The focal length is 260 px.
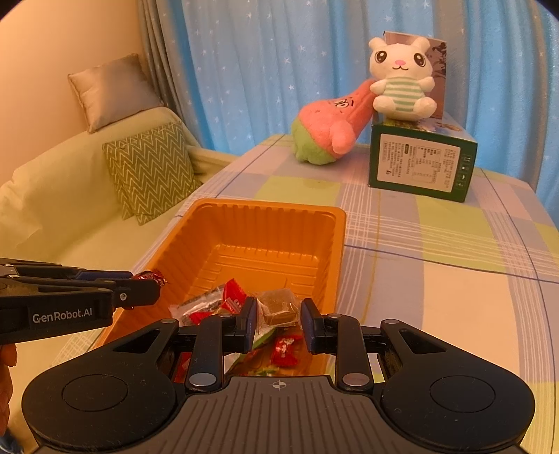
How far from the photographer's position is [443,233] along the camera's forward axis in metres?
0.361

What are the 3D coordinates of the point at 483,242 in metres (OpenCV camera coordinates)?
(0.336, 0.001, 0.334)

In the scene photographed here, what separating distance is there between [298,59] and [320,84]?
12.1 cm

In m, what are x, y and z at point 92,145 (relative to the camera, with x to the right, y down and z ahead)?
(-0.858, -0.445, 0.919)

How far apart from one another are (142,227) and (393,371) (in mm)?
1171

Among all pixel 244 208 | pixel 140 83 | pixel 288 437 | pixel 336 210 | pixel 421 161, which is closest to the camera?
pixel 288 437

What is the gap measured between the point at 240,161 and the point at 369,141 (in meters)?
0.335

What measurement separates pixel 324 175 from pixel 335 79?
0.473 metres

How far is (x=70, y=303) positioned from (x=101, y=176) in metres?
1.212

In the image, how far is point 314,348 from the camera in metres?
0.097

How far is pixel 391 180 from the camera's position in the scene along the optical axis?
1.489 ft

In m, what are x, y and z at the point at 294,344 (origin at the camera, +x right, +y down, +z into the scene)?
(0.016, 0.103, 0.248)

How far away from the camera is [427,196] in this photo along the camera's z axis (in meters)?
0.441

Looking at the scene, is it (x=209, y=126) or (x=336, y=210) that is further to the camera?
(x=209, y=126)

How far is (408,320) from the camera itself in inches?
10.45

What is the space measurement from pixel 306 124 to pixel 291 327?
42.9 cm

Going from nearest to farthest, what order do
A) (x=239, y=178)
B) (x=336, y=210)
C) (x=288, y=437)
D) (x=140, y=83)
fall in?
(x=288, y=437), (x=336, y=210), (x=239, y=178), (x=140, y=83)

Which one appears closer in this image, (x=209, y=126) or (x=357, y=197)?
(x=357, y=197)

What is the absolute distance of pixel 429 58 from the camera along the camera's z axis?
1.205 ft

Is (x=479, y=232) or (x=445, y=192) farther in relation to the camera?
(x=445, y=192)

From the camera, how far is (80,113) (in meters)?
0.963

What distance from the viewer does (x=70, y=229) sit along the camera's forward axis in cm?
95.2

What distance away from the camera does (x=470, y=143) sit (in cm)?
34.6
